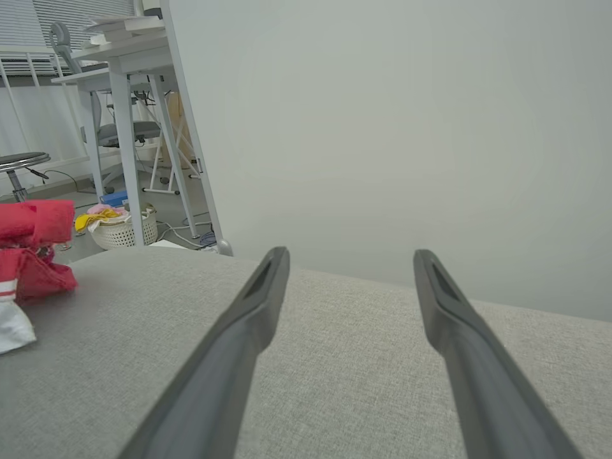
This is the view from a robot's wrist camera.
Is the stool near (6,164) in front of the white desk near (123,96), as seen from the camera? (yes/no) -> No.
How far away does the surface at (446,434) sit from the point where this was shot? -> It's 7.3 inches away.
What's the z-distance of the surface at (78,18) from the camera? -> I'd say 105.1 inches.
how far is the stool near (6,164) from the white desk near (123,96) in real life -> About 30.7 inches apart.
